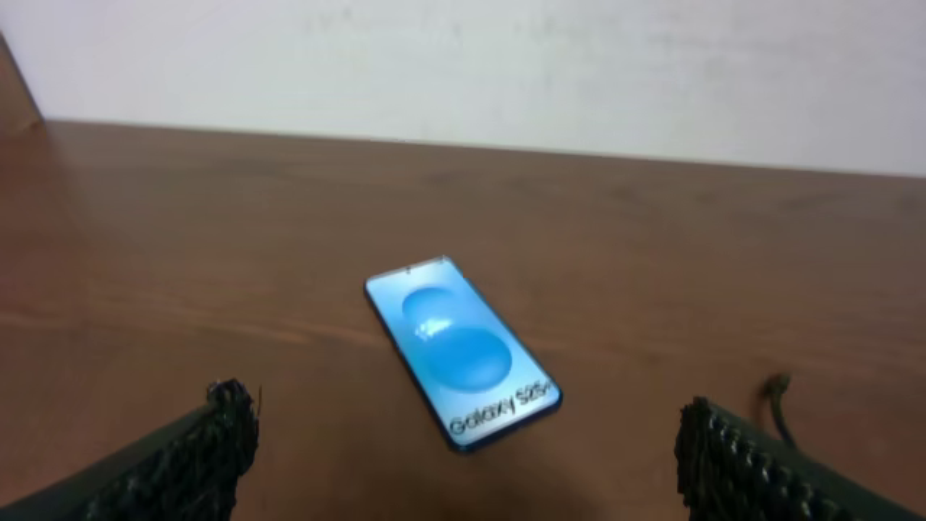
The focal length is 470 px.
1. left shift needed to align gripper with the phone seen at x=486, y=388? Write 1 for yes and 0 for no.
0
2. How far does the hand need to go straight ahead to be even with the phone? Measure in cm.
approximately 14.9 cm
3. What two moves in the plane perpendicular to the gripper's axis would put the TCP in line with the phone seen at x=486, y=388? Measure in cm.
1.3 cm to the right, then 12.1 cm down
